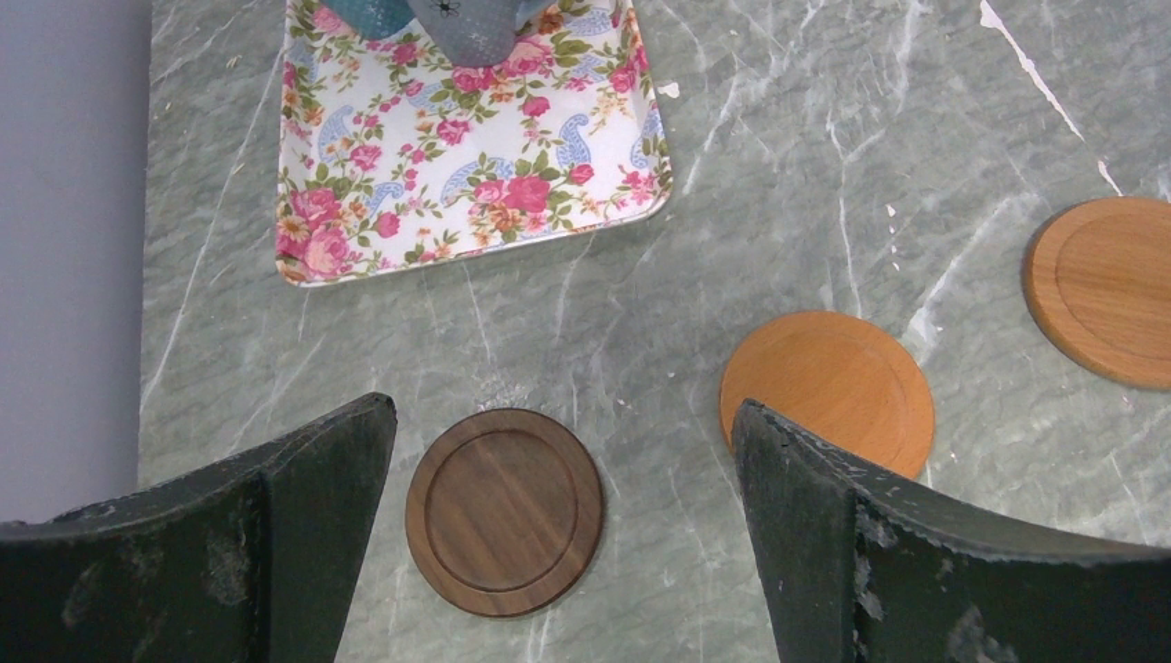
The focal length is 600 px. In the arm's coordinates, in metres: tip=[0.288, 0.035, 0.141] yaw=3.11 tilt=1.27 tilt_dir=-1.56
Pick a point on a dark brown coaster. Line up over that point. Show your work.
Dark brown coaster: pixel (504, 513)
Going straight down, the gripper lands at: (614, 480)
Offset right in the image ≈ -0.049 m
Offset up in the image ≈ -0.015 m
Image right, in the arm's axes = (cos(yaw), sin(yaw)) = (cos(3.11), sin(3.11)) = (-1.000, 0.032)
Image up, in the arm's axes = (-sin(yaw), cos(yaw)) = (-0.032, -1.000)
Move = offset right * image right + offset up * image up = -0.049 * (-1.000, 0.032) + (-0.015) * (-0.032, -1.000) = (0.049, 0.013) m
New position = tip + move = (0.288, 0.035) + (0.049, 0.013) = (0.337, 0.048) m
Length of the move = sqrt(0.049^2 + 0.013^2) = 0.051 m
Lined up already (within 0.02 m)? 0.051 >= 0.02, so no
